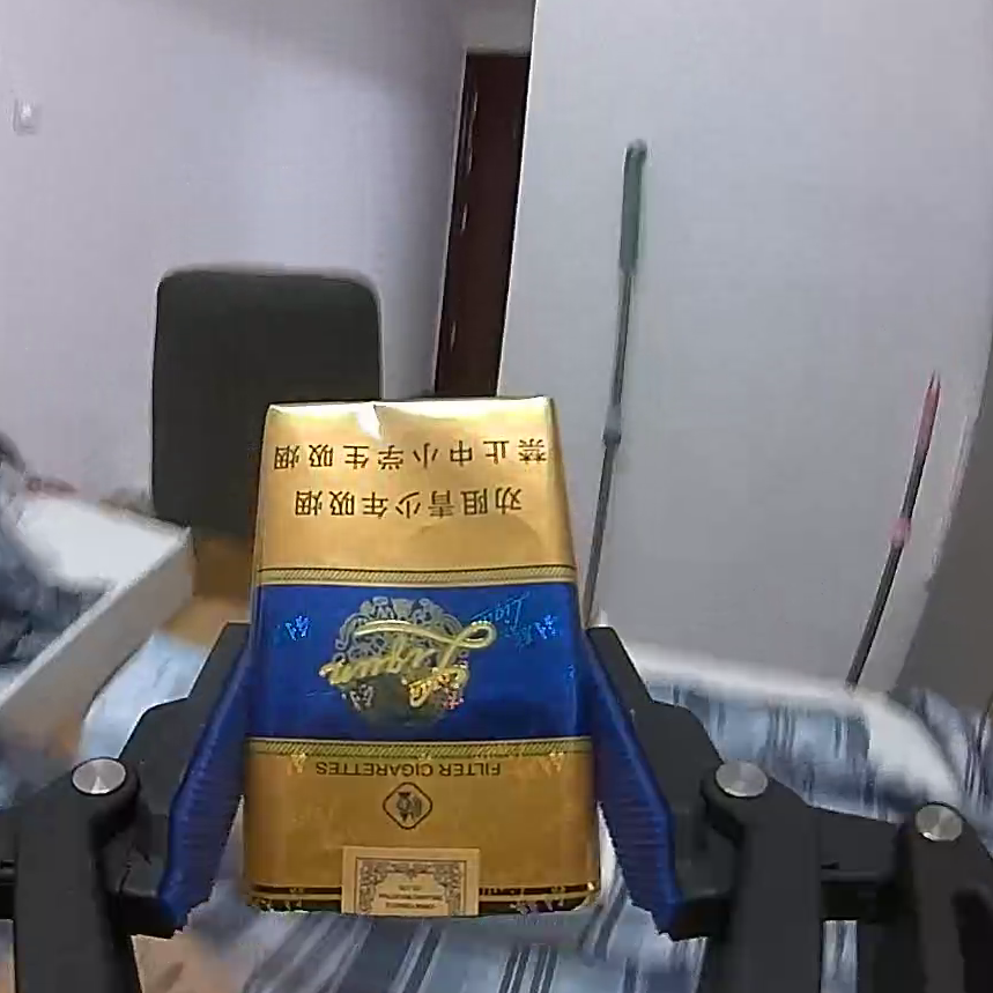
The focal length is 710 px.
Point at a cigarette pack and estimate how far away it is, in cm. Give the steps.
Position in the image: (415, 646)
Endpoints: (249, 659), (585, 656)
Span in pixels = sqrt((585 - 249)^2 + (659 - 656)^2) = 336 px
Physical span ≈ 5.2 cm
Depth = focal length * physical span / span in pixels = 710 * 5.2 / 336 = 11.0 cm
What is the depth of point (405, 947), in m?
0.208
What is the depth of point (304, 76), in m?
2.563
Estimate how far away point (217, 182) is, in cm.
230.0
